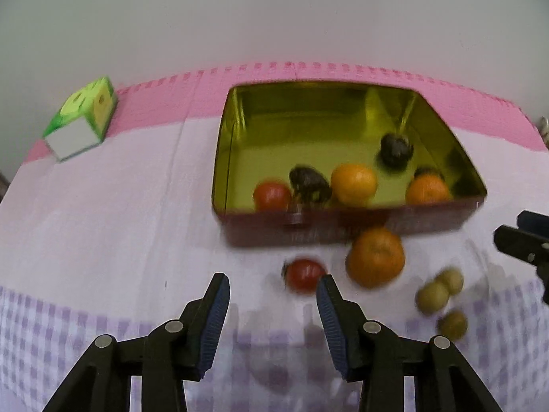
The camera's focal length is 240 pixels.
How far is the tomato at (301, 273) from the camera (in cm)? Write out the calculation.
True size ≈ 2.4 cm
Endpoints: (292, 289), (311, 259)
Apparent size = √((311 − 292)² + (289 − 259)²) = 36 px
Distance from the camera = focal length × true size ÷ apparent size = 240 × 2.4 ÷ 36 = 16.0 cm
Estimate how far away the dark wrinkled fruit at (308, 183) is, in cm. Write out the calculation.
True size ≈ 3.2 cm
Endpoints: (290, 183), (330, 185)
Apparent size = √((330 − 290)² + (185 − 183)²) = 40 px
Distance from the camera = focal length × true size ÷ apparent size = 240 × 3.2 ÷ 40 = 19.2 cm
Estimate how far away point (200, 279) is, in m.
0.178
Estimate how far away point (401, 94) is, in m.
0.248
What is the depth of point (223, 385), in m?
0.134
